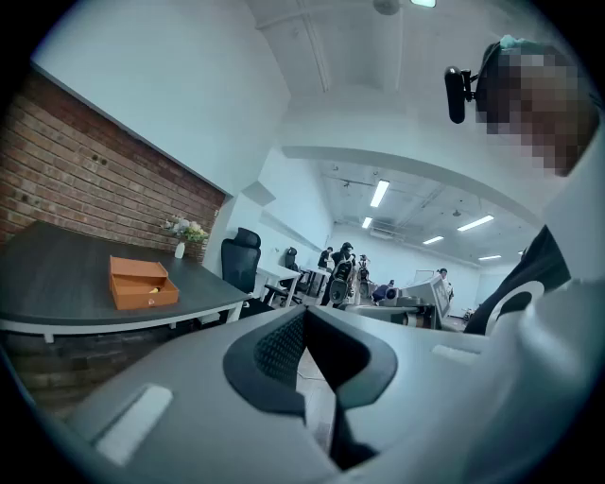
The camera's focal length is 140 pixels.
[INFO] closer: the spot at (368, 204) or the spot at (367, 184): The spot at (367, 184)
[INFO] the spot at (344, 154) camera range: 1.3 m
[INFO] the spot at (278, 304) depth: 2.8 m
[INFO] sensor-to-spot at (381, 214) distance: 4.5 m
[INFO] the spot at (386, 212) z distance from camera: 4.3 m
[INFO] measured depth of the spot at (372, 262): 5.1 m
